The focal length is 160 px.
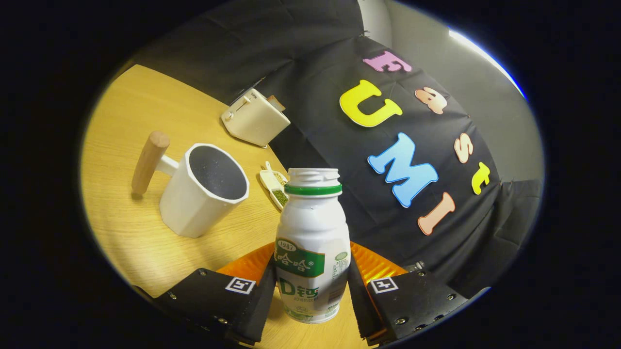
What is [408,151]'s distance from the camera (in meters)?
0.637

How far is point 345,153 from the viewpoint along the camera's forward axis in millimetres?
700

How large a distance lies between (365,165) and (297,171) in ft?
2.083

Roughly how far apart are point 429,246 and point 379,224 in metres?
0.360

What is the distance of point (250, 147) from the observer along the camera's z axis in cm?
51.7

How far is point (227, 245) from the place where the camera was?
0.599ft

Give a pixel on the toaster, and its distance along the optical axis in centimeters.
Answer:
(254, 118), 43.8 centimeters

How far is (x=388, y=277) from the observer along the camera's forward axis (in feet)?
0.228

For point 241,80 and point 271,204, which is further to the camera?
point 241,80

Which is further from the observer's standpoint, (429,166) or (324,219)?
(429,166)

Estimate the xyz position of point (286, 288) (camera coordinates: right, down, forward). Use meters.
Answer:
(-0.021, 0.099, 0.098)

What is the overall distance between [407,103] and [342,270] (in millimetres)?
880

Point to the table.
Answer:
(136, 111)

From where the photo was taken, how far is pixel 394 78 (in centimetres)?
62.5

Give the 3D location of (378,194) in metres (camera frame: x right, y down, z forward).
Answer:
(0.295, 0.069, 0.671)

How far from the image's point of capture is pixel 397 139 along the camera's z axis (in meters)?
0.646

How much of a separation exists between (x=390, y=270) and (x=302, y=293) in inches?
2.65

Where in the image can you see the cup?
(204, 196)

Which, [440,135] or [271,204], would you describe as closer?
[271,204]

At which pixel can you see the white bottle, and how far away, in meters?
(313,242), 0.089 meters

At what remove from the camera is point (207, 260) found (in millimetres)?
138
